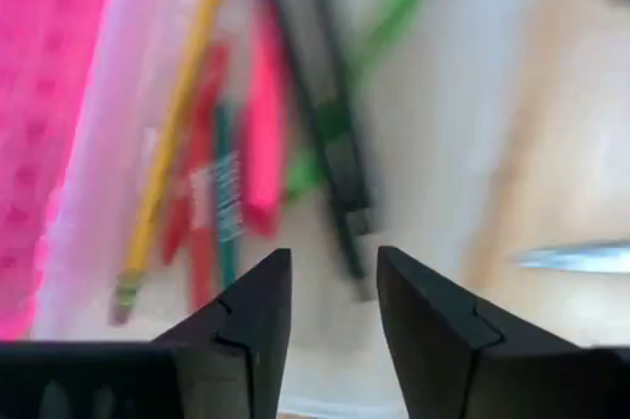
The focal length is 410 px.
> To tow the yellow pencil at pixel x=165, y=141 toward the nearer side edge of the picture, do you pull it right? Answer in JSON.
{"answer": "no"}
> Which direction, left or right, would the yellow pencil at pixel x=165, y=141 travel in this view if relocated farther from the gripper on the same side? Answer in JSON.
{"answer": "left"}
